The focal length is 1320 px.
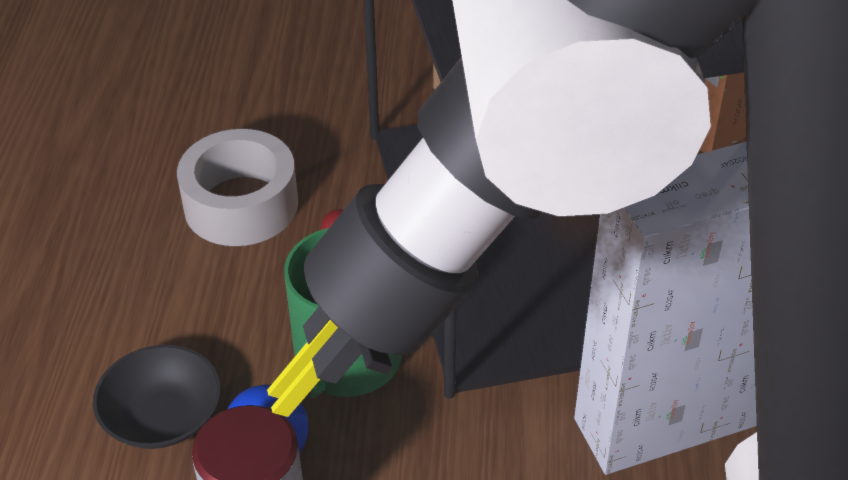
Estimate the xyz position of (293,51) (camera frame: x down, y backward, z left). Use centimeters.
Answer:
(-20.1, -140.3, 13.9)

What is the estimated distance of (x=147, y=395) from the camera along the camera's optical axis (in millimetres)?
1083

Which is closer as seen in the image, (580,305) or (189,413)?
(189,413)

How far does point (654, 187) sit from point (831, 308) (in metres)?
0.12

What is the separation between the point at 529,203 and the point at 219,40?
880 millimetres

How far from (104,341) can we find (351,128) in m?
0.34

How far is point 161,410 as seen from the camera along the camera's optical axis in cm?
107.3

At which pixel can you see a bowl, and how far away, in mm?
(156, 396), 1083 mm

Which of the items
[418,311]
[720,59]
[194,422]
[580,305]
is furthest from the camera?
[580,305]

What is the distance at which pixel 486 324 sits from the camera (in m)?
1.13

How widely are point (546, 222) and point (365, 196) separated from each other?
57.2 cm

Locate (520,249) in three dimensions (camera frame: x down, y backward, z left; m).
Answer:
(0.009, -1.189, -0.087)

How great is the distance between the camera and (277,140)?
4.046 ft

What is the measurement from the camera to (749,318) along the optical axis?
946mm

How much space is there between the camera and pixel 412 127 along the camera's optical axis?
4.281 ft

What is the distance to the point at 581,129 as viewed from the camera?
0.57m

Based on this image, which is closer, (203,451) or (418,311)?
(418,311)

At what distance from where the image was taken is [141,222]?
48.32 inches
